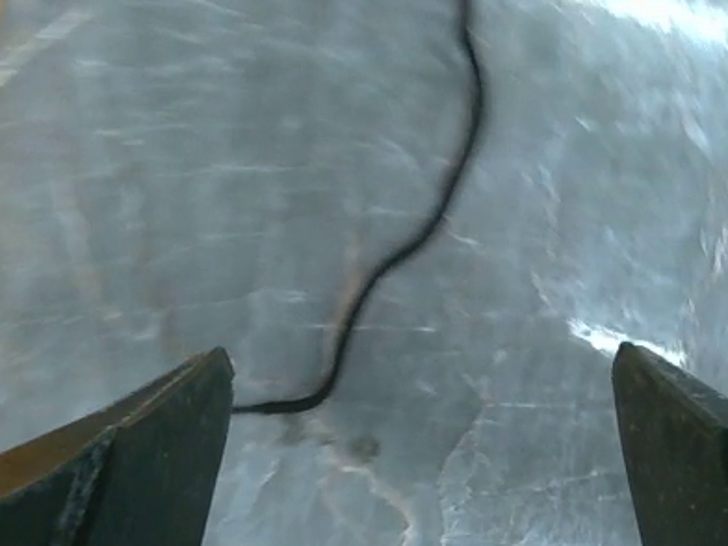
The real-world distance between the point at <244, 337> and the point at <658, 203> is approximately 14.8 cm.
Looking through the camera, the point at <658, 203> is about 23.4 cm away.
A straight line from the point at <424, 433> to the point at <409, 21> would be 14.0 cm long.
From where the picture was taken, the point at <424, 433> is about 25.6 cm away.
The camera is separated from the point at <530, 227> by 24.1 cm.
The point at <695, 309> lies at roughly 23.7 cm from the camera.
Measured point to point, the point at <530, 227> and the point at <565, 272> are 1.9 cm apart.
